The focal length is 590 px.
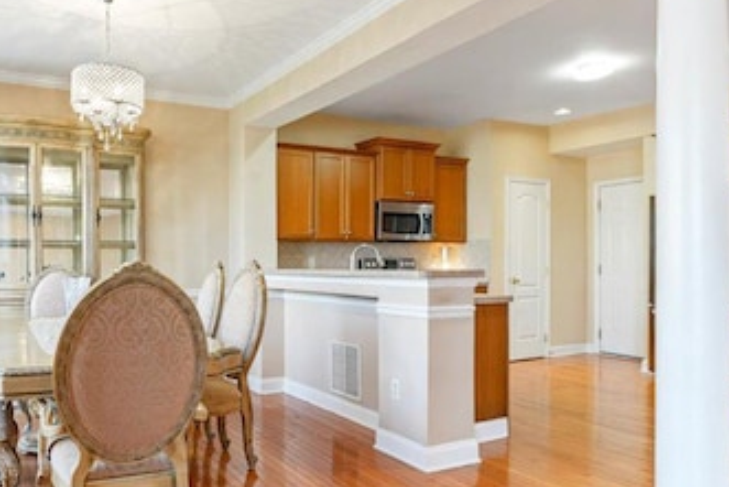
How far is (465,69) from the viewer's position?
498 centimetres

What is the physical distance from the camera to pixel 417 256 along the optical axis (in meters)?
7.01

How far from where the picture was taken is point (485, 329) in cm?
397

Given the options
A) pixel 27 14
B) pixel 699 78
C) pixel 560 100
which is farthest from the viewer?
pixel 560 100

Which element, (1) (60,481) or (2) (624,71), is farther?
(2) (624,71)

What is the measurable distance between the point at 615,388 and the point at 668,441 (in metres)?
3.38

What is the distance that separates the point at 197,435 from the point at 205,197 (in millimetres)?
2339

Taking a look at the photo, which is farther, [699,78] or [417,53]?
[417,53]

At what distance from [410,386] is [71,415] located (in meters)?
2.04

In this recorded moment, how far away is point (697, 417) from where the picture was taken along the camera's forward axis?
2255 mm

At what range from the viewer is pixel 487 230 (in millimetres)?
6901

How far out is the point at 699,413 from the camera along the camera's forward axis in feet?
7.40

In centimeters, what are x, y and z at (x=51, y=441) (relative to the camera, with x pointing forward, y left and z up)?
(195, 113, -71)

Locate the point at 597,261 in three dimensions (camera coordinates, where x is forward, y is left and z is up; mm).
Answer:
(7594, -2658, -226)

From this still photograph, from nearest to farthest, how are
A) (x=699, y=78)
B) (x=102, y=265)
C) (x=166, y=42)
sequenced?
(x=699, y=78) < (x=166, y=42) < (x=102, y=265)

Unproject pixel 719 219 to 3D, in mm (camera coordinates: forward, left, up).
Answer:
(2291, -1185, 77)

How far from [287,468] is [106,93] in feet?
7.32

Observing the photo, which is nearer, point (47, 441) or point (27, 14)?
point (47, 441)

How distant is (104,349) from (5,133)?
10.8 ft

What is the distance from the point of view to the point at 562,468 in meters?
3.36

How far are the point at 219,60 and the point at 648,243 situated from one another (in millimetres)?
4763

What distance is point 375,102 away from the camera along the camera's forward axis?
232 inches

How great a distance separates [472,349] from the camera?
11.4 feet
